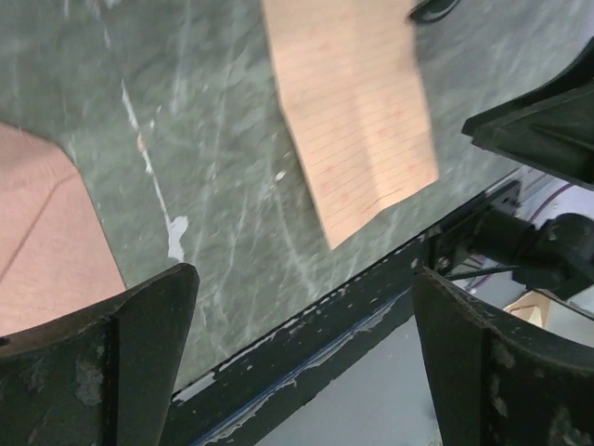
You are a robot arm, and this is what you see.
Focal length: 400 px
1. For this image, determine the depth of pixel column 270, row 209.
Approximately 11.6 in.
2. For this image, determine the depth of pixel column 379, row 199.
Approximately 13.1 in.
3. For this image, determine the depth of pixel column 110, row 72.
Approximately 7.9 in.
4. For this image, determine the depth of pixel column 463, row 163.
Approximately 17.5 in.
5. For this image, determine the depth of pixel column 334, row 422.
Approximately 18.6 in.
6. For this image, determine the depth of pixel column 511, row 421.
Approximately 2.7 in.
